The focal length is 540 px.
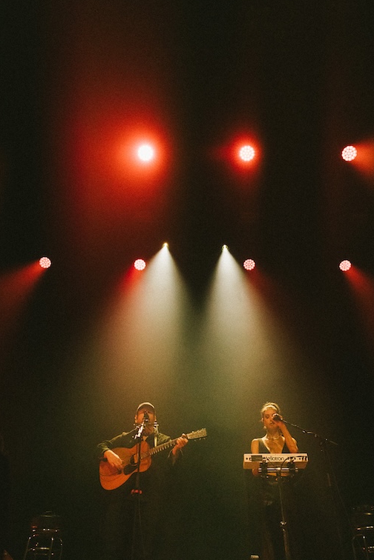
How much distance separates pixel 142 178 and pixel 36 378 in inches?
116

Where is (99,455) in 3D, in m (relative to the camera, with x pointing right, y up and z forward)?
(-0.97, -1.95, 5.99)

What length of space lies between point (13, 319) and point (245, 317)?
10.3 ft

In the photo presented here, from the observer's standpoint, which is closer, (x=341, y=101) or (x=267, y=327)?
(x=341, y=101)

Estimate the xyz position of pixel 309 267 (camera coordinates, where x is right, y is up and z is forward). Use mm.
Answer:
(1670, 168, 7335)

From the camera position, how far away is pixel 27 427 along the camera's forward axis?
684 centimetres

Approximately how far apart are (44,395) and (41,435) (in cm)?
49

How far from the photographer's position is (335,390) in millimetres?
6912

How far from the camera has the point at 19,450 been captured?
6.72 m

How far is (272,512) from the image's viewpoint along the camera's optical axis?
5.49 m

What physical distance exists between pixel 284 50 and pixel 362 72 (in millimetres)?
804

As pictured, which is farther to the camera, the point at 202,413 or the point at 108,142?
the point at 202,413

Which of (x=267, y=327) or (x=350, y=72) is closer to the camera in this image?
(x=350, y=72)

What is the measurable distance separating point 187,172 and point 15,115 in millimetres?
1983

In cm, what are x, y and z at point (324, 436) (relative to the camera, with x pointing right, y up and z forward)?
(173, -197, 672)

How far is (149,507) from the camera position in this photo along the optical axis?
19.3 feet

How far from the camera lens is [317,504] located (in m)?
6.26

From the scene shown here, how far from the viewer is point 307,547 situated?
6.04 m

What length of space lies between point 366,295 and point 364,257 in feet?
1.69

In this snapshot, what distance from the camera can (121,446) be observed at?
20.0ft

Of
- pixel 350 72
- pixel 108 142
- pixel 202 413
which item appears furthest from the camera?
pixel 202 413

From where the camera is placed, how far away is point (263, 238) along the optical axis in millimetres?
7239

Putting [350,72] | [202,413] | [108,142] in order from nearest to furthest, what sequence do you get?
[350,72] < [108,142] < [202,413]
